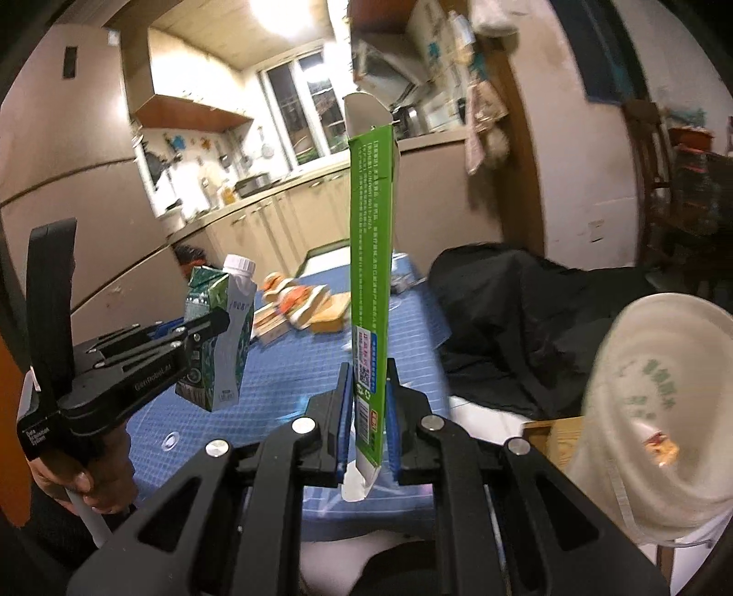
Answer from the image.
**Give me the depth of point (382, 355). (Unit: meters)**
Close to 0.097 meters.

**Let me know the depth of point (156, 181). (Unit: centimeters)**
It's about 130.5 centimeters away.

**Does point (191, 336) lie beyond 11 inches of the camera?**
no

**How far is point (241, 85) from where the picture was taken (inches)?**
It's about 83.1 inches away.

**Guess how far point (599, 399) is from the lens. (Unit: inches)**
About 6.3 inches from the camera.

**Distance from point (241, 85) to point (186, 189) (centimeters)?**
Around 153.9 centimeters, point to point.

